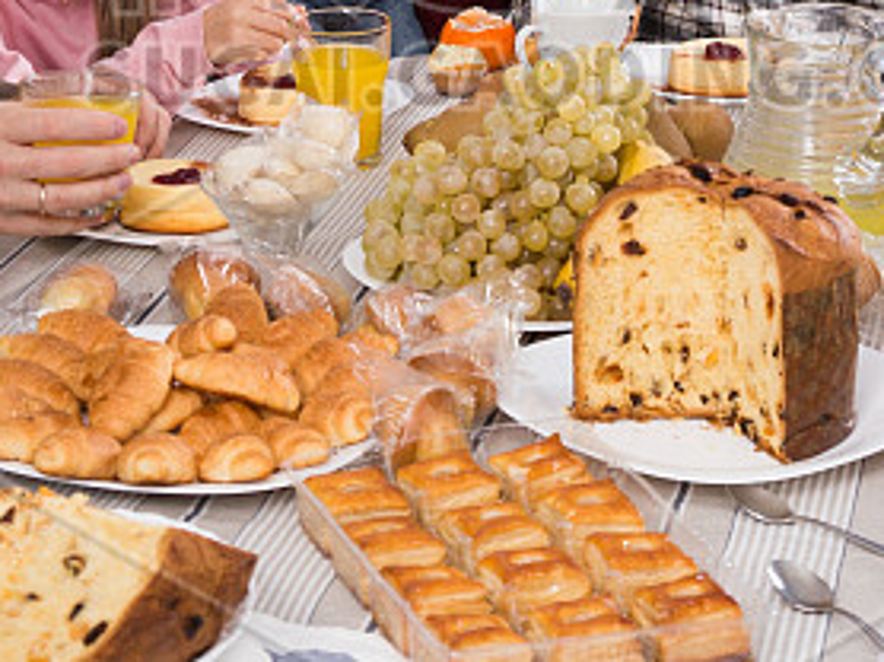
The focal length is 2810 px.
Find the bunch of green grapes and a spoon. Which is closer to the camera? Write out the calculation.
Bunch of green grapes: at (510, 179), depth ~ 197.0 cm
Spoon: at (787, 514), depth ~ 167.8 cm
Depths: 167.8 < 197.0
Closer: spoon
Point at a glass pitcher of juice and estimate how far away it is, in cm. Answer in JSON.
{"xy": [828, 109], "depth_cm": 212.9}
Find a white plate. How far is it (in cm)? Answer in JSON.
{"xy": [713, 443], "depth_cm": 177.4}
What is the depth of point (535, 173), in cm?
196.4
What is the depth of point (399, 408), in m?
1.706
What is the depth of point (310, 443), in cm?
171.7
